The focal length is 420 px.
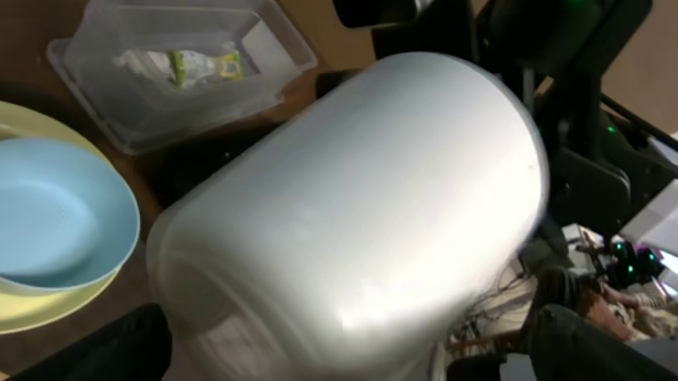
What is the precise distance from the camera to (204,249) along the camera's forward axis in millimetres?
77

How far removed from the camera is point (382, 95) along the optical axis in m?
0.102

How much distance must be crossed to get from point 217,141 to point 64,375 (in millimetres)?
472

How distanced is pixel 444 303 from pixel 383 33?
0.138m

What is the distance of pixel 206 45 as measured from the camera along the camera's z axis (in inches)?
23.40

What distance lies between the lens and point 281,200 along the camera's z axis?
79mm

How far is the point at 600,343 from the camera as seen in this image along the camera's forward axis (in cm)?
7.4

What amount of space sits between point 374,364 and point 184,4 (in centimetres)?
51.8

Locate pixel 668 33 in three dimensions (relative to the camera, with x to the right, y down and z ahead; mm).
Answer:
(560, -266, 686)

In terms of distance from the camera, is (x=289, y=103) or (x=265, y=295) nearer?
(x=265, y=295)

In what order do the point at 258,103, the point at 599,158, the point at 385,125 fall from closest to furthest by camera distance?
1. the point at 385,125
2. the point at 599,158
3. the point at 258,103

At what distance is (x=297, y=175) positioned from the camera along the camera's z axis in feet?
0.272

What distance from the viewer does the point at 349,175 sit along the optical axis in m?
0.084

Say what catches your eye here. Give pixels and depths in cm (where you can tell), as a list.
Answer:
- light-blue bowl (36, 213): 32.8 cm
- wrapper (182, 68): 49.5 cm
- clear tub (253, 27)

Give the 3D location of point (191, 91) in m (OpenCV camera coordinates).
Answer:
(-0.139, -0.094, 0.394)

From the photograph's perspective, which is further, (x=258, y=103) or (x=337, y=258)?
(x=258, y=103)

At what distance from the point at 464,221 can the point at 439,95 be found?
0.105 feet

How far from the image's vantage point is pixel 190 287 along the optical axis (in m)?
0.083
